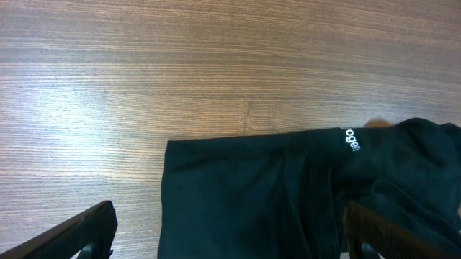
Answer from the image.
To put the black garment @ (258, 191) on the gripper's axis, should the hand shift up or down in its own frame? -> It's down in the gripper's frame.
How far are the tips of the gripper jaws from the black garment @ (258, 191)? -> That's about 0.183 m.
